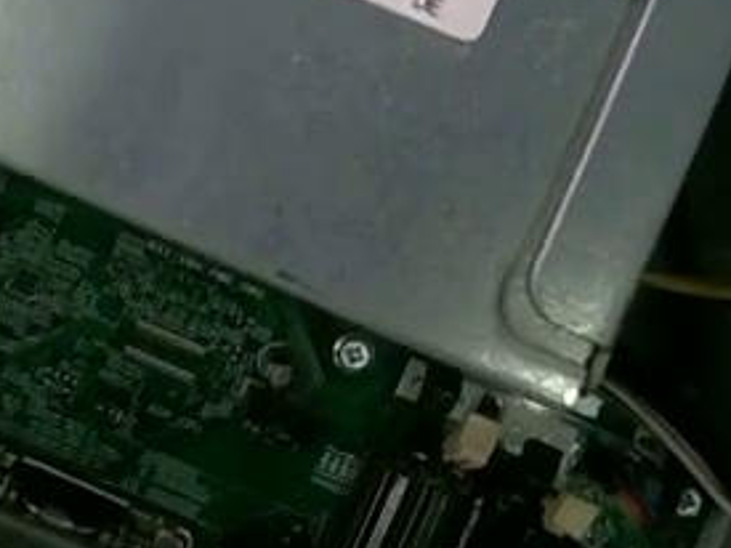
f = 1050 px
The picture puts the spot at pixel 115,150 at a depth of 66 mm.
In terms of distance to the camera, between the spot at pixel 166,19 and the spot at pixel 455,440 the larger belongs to the spot at pixel 455,440.
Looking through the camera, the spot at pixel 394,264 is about 70 mm away.
